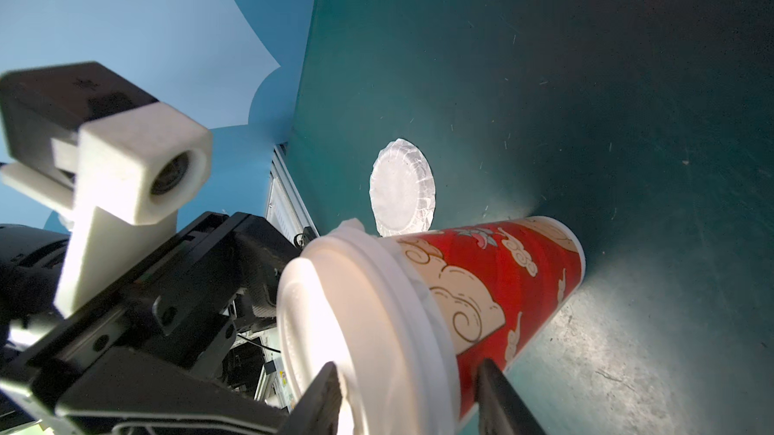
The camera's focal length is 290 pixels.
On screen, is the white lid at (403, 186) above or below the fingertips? above
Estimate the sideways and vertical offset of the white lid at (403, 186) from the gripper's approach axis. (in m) 0.001 metres to the left; 0.030 metres down
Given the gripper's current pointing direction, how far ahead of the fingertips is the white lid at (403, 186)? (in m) about 0.242 metres
